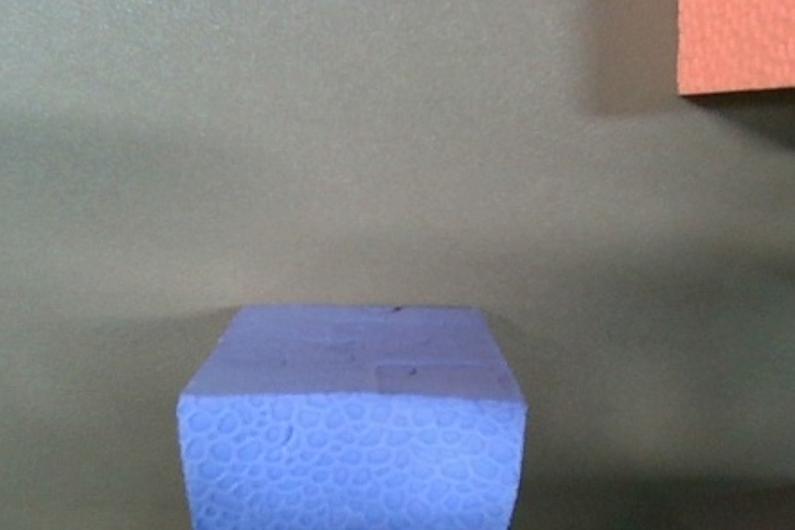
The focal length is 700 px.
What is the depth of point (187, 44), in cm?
15.7
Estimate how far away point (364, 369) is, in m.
0.128
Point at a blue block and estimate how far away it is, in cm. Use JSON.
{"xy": [353, 433], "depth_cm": 11.7}
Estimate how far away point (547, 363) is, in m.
0.181
